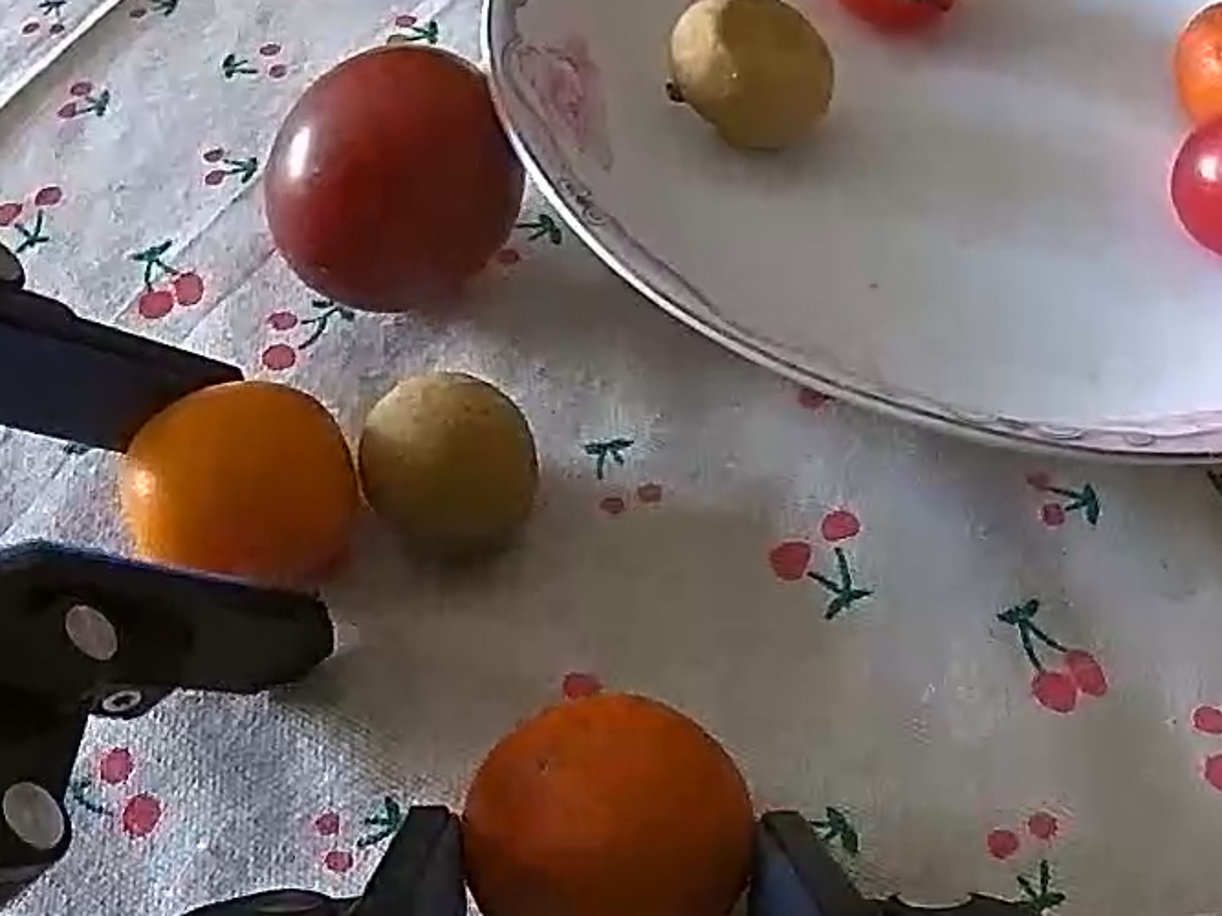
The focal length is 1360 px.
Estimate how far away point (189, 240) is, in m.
0.23
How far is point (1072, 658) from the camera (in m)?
0.18
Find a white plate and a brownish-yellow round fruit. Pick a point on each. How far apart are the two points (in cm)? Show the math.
White plate: pixel (968, 259), depth: about 21.6 cm
Brownish-yellow round fruit: pixel (447, 449), depth: about 18.7 cm
Difference in the image plane: about 8.8 cm
Depth difference = 21.6 - 18.7 = 2.9 cm
Distance = sqrt(difference in the image plane^2 + depth difference^2) = sqrt(8.8^2 + 2.9^2) = 9.3 cm
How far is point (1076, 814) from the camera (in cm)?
17.3
